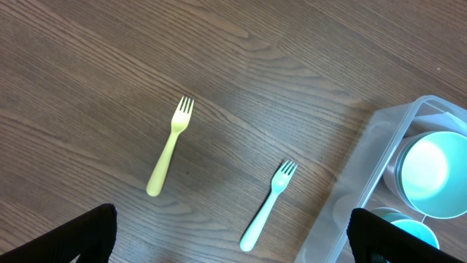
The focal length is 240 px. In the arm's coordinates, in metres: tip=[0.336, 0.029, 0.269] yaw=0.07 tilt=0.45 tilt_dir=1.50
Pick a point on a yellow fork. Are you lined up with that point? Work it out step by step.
Yellow fork: at (180, 119)
Spot straight below the gripper: (221, 152)
Error right in the image ≈ -0.063 m
Error up in the image ≈ 0.051 m
Image right, in the arm's axes = (cos(yaw), sin(yaw)) = (cos(0.07), sin(0.07)) = (0.998, 0.070)
Image up, in the arm's axes = (-sin(yaw), cos(yaw)) = (-0.070, 0.998)
Move = error right × image right + error up × image up = -0.063 × (0.998, 0.070) + 0.051 × (-0.070, 0.998) = (-0.066, 0.046) m
Goal = tip + move = (0.336, 0.029) + (-0.066, 0.046) = (0.270, 0.075) m
Distance to move = √((-0.066)² + 0.046²) = 0.080 m
Lined up (within 0.02 m)? 0.080 ≥ 0.02, so no
